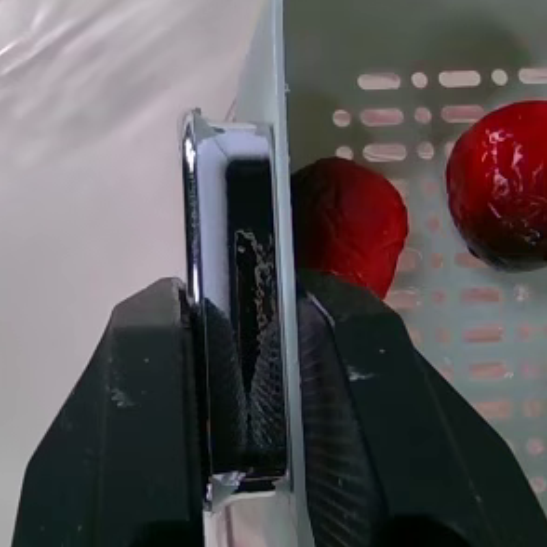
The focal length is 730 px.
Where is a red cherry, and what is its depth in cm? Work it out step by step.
Location: (525, 168)
Edge pixels: (514, 104), (534, 267)
Size in the image = √((534 − 514)² + (267 − 104)²) = 164 px
True size ≈ 3.2 cm
Distance from the camera = focal length × true size ÷ size in the image = 730 × 3.2 ÷ 164 = 14.2 cm
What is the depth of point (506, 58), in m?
0.150
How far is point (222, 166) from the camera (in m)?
0.085
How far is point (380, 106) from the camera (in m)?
0.148
